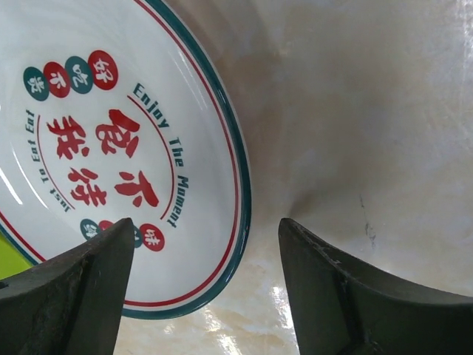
the white plate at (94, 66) separation from fingertips:
3.7 inches
